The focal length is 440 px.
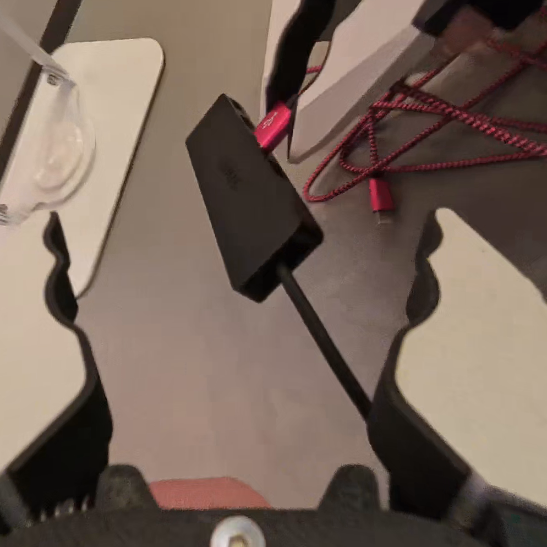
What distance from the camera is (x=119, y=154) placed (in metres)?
0.337

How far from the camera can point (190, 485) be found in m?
0.118

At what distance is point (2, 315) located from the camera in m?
0.082

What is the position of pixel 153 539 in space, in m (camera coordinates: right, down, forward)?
(-0.014, 0.029, 0.051)

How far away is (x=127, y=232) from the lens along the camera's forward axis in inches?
12.74

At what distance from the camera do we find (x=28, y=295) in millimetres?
86

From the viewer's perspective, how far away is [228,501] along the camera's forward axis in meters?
0.114

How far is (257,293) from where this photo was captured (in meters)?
0.139

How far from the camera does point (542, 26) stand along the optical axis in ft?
0.706

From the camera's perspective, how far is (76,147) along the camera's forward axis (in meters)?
0.353

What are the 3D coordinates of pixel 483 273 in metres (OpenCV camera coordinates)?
(0.044, -0.001, 0.099)
